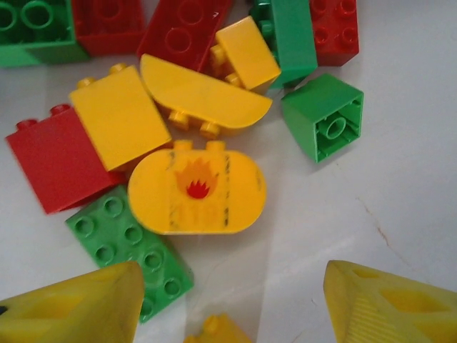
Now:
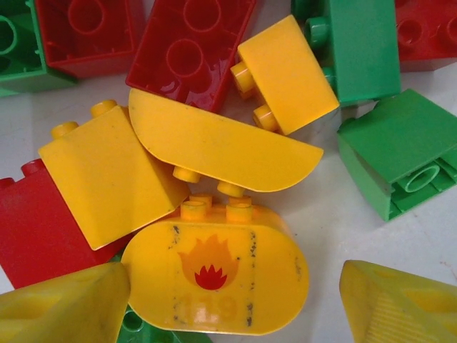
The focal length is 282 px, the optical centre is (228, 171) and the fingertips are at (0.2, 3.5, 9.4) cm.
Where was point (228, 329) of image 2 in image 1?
[211, 229]
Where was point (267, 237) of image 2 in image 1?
[237, 159]
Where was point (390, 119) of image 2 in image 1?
[315, 89]
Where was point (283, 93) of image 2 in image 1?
[246, 62]
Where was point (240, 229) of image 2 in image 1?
[218, 153]
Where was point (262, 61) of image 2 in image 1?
[232, 41]
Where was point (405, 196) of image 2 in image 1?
[328, 145]
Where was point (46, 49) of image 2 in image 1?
[76, 26]
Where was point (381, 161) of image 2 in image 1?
[309, 111]
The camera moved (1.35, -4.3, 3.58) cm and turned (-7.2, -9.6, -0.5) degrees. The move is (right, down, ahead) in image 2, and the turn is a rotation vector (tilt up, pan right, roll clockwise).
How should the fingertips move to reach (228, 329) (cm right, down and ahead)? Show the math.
In image 1: (211, 229)
Lens distortion: small
Without the rotation = (211, 229) rotated by (7.2, 9.6, 0.5) degrees = (258, 193)
Disparity in y = 193 - 329 = -136 px
Pixels from centre = 193 - 171 = 22 px
Depth = (focal length * move down - pixels from centre * move ahead) / disparity = (282 * (-4.3) - 22 * 3.58) / (-136) = (-1212.6 - 78.76) / (-136) = -1291.36 / (-136) = 9.5 cm
Right of the camera = (x - centre x) * depth / focal length = (228 - 228) * 9.5 / 282 = 0.0 cm
Down from the camera = (y - centre y) * depth / focal length = (329 - 171) * 9.5 / 282 = 5.3 cm
Offset = (right, down, depth) - fingertips = (0.0, 5.3, 9.5) - (0.2, 3.5, 9.4) = (-0.2, 1.8, 0.1) cm
Between the fingers? maybe
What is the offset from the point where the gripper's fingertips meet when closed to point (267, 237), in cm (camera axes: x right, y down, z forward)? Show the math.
In image 1: (237, 159)
Lens distortion: small
Without the rotation = (237, 159) rotated by (7.2, 9.6, 0.5) degrees = (286, 123)
Disparity in y = 123 - 237 = -114 px
Pixels from centre = 123 - 171 = -48 px
Depth = (focal length * move down - pixels from centre * move ahead) / disparity = (282 * (-4.3) - (-48) * 3.58) / (-114) = (-1212.6 - (-171.84)) / (-114) = -1040.76 / (-114) = 9.1 cm
Right of the camera = (x - centre x) * depth / focal length = (267 - 228) * 9.1 / 282 = 1.3 cm
Down from the camera = (y - centre y) * depth / focal length = (237 - 171) * 9.1 / 282 = 2.1 cm
Offset = (right, down, depth) - fingertips = (1.3, 2.1, 9.1) - (0.2, 3.5, 9.4) = (1.1, -1.4, -0.3) cm
Between the fingers? maybe
